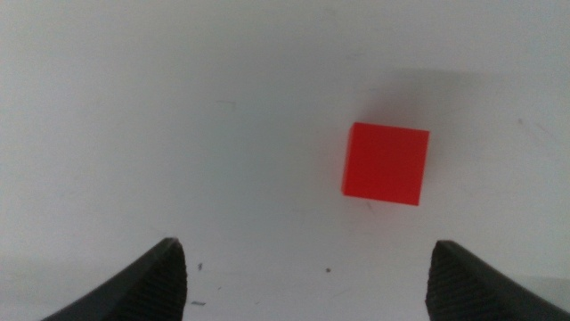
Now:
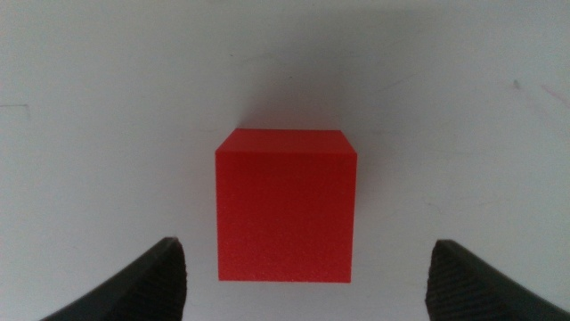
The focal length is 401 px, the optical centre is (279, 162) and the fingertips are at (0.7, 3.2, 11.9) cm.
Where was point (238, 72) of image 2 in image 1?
[357, 97]
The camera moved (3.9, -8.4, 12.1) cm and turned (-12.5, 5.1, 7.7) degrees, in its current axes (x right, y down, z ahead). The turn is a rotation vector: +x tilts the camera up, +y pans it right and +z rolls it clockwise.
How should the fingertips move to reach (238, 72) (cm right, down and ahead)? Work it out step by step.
In image 1: (357, 97)
Lens distortion: small
With the camera's turn undone = (357, 97) rotated by (12.5, -5.1, -7.7) degrees = (308, -4)
Parallax in y = -4 − 72 = -76 px
Pixels from centre = -4 − 162 = -166 px
Depth = (focal length × move down − pixels from centre × move ahead) ÷ parallax = (401 × (-8.4) − (-166) × 12.1) ÷ (-76) = (-3368.4 − (-2008.6)) ÷ (-76) = -1359.8 ÷ (-76) = 17.9 cm
Right of the camera = (x − centre x) × depth ÷ focal length = (238 − 279) × 17.9 ÷ 401 = -1.8 cm
Down from the camera = (y − centre y) × depth ÷ focal length = (72 − 162) × 17.9 ÷ 401 = -4.0 cm
Offset = (right, down, depth) − fingertips = (-1.8, -4.0, 17.9) − (0.7, 3.2, 11.9) = (-2.5, -7.2, 6.0) cm
Would closing now pinch that exact spot? no
